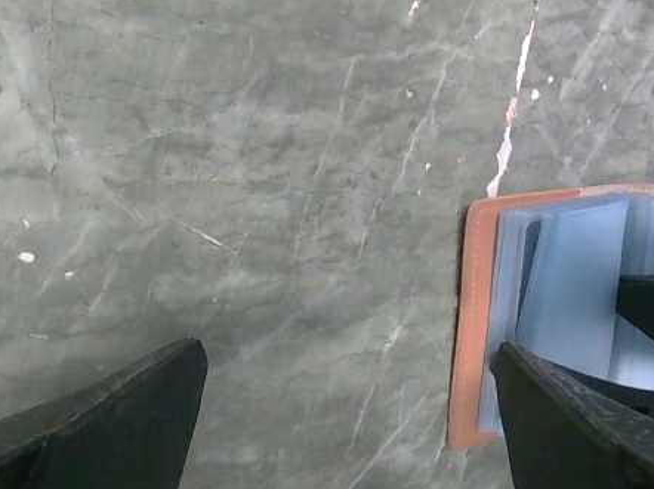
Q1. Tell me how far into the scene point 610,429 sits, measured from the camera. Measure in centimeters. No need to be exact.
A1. Roughly 8 centimetres

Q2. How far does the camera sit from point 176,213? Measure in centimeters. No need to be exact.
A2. Roughly 17 centimetres

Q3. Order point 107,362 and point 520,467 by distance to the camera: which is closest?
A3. Point 520,467

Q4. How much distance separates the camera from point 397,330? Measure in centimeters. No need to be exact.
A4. Roughly 21 centimetres

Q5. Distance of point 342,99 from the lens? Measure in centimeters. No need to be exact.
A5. Roughly 18 centimetres

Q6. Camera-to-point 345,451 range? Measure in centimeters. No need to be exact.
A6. Roughly 21 centimetres

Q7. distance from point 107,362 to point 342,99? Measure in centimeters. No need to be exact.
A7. Roughly 11 centimetres

